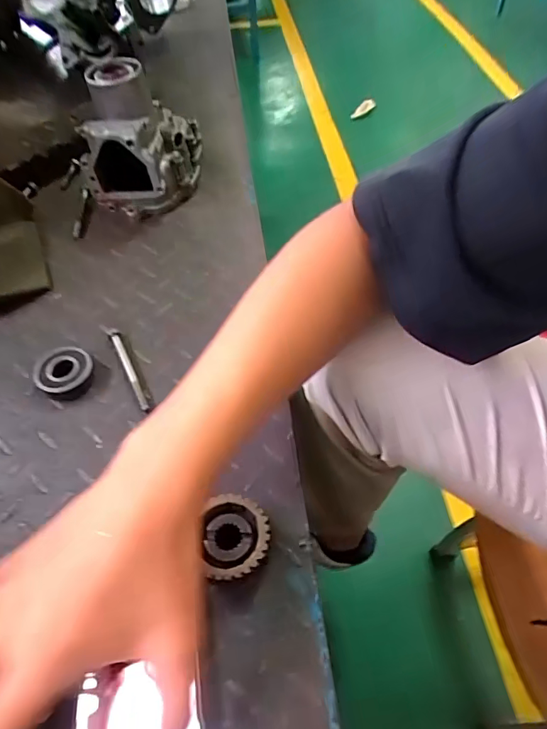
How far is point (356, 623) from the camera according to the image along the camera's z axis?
2.980ft

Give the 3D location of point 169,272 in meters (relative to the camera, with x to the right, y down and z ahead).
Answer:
(-0.117, -0.103, 0.526)

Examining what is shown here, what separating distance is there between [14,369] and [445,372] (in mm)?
396

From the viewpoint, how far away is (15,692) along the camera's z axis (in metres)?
0.21

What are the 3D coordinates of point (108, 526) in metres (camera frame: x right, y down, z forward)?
(-0.084, 0.082, 0.238)

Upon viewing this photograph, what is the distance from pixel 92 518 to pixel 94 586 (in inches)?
1.31

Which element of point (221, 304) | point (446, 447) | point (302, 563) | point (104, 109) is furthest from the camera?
point (104, 109)

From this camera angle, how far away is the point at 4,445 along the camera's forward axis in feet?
1.33

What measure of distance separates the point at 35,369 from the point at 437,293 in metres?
0.36

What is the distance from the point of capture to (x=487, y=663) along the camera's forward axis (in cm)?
86.4

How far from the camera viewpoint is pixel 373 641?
892 millimetres

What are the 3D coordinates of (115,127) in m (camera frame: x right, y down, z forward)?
(-0.178, -0.267, 0.528)

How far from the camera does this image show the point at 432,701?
0.83 metres

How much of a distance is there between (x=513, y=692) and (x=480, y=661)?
68 mm

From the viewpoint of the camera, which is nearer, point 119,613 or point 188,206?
point 119,613

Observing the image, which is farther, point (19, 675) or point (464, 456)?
point (464, 456)

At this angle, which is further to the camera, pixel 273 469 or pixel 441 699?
pixel 441 699

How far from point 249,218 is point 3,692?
521mm

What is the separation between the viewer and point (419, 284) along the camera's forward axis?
1.040 ft

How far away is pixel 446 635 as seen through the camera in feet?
2.95

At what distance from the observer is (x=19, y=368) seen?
45.1 cm

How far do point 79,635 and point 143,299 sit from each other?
1.139 feet

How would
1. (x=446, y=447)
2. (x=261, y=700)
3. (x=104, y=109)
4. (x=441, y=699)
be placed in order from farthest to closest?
(x=441, y=699) → (x=104, y=109) → (x=446, y=447) → (x=261, y=700)
